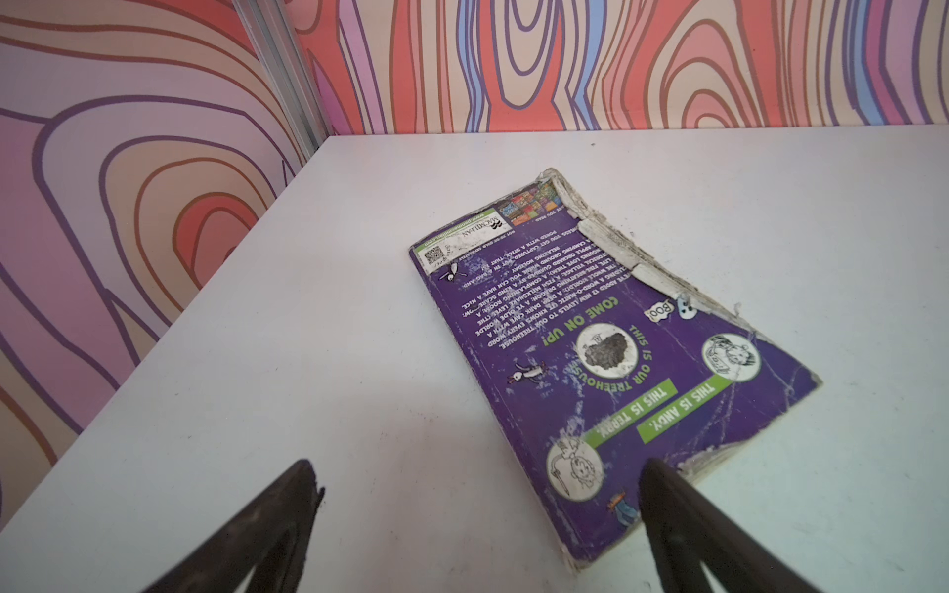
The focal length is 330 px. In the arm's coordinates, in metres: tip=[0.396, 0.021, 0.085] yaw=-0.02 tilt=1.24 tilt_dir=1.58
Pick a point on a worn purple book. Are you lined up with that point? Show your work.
Worn purple book: at (591, 334)
Spot straight below the gripper: (486, 538)
Gap right in the picture ~ 0.059 m
Gap up in the picture ~ 0.078 m
Picture right, in the arm's axes = (cos(yaw), sin(yaw)) = (cos(-0.02), sin(-0.02)) = (1.000, -0.020)
Picture up, in the arm's axes = (-sin(yaw), cos(yaw)) = (0.020, 1.000)
Move = gap right * picture right + gap up * picture up = 0.059 * (1.000, -0.020) + 0.078 * (0.020, 1.000) = (0.061, 0.077) m
New position = tip + move = (0.396, 0.021) + (0.061, 0.077) = (0.457, 0.098) m
Length of the move = sqrt(0.061**2 + 0.077**2) = 0.098 m
Lined up (within 0.02 m)? 0.098 >= 0.02, so no
